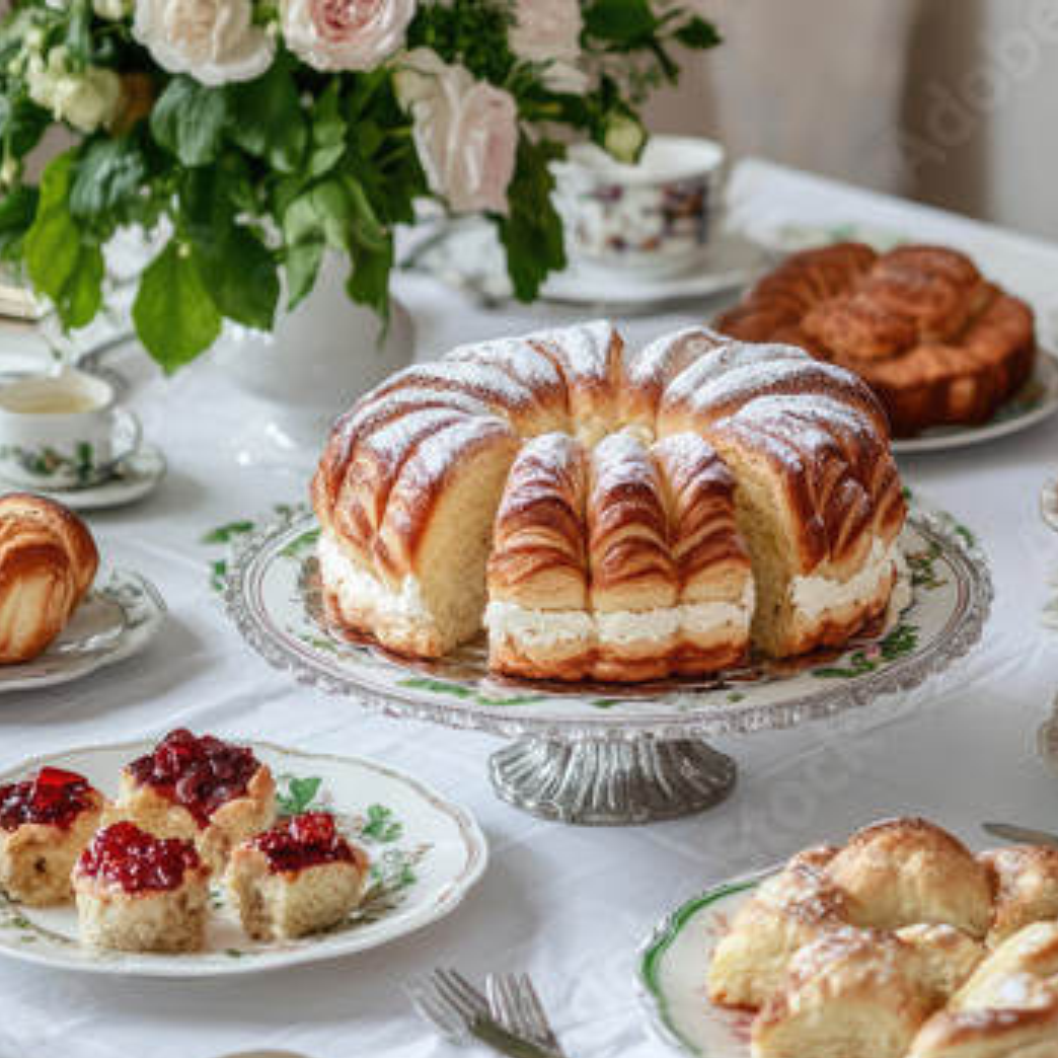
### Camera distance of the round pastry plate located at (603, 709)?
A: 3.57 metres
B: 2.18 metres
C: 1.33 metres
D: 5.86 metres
C: 1.33 metres

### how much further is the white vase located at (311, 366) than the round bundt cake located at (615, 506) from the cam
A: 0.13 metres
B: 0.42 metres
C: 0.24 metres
B: 0.42 metres

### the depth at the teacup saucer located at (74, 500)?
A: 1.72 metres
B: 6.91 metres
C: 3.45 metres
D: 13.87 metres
A: 1.72 metres

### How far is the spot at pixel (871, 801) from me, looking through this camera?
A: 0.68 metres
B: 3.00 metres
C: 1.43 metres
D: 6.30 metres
C: 1.43 metres

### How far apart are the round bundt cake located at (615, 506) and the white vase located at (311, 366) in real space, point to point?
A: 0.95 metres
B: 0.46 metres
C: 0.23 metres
B: 0.46 metres

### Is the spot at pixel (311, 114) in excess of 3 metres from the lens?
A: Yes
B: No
B: No

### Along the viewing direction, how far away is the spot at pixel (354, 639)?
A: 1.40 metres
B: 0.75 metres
A: 1.40 metres

